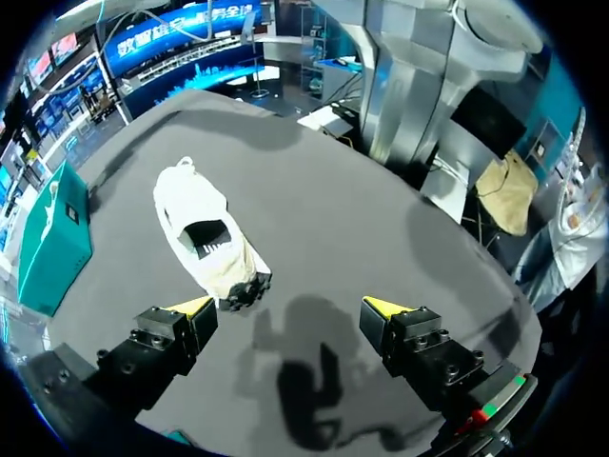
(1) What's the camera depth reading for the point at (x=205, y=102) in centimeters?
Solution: 56.6 centimetres
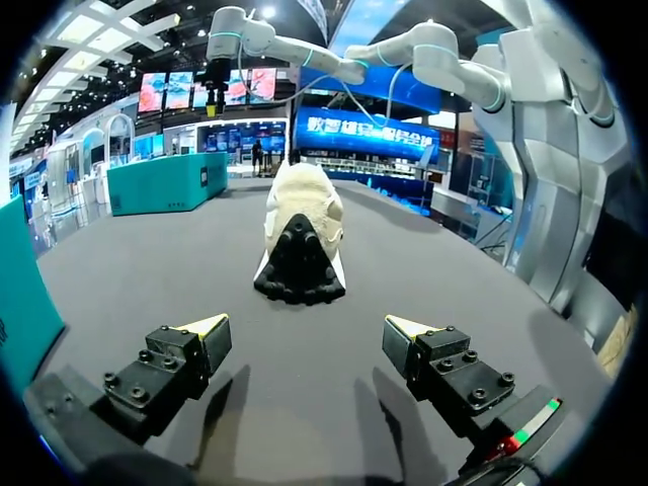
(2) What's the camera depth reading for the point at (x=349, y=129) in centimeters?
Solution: 222.8 centimetres
